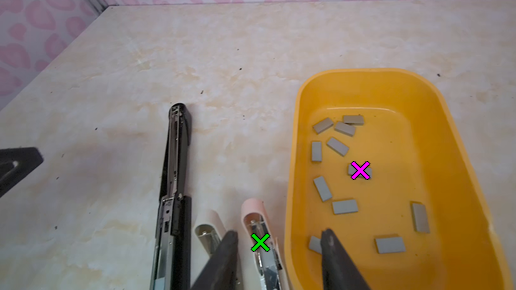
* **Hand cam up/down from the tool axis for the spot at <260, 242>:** Down.
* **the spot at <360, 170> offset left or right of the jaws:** Right 10.4 cm.
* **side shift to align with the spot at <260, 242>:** Left 1.5 cm.
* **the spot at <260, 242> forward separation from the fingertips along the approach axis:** 7.9 cm.
